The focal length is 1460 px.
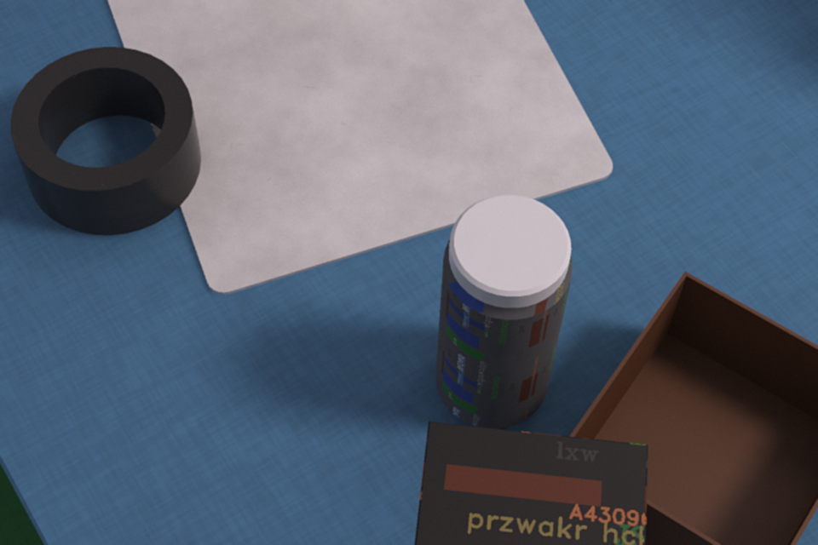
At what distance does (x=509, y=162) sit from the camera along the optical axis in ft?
3.037

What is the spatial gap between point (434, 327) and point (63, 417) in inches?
8.68

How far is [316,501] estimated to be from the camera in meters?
0.805

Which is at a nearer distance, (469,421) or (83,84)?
(469,421)

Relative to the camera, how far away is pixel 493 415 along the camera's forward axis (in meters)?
0.809

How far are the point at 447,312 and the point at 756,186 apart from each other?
27.5cm

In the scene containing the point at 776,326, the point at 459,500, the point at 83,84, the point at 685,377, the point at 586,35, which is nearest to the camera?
the point at 459,500

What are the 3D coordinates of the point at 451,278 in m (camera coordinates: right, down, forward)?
(0.021, 0.003, 0.728)

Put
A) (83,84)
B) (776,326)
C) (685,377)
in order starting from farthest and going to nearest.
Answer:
1. (83,84)
2. (685,377)
3. (776,326)

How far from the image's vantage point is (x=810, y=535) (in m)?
0.799

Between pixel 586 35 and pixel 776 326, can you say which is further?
pixel 586 35

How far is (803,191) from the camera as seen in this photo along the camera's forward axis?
92.1 centimetres

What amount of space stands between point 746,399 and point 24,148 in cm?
44.9

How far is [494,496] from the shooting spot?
613 mm

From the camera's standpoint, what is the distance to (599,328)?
2.841 feet

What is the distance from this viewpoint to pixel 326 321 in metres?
0.865

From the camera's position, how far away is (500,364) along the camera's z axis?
758mm

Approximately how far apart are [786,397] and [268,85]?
38.4 centimetres

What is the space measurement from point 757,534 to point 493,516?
0.247 metres

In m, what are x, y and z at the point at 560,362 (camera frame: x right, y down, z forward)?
(0.089, 0.053, 0.854)

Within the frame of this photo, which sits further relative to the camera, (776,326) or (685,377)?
(685,377)

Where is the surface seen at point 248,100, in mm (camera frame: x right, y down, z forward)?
(-105, -112, 948)

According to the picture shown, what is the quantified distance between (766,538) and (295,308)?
300 mm
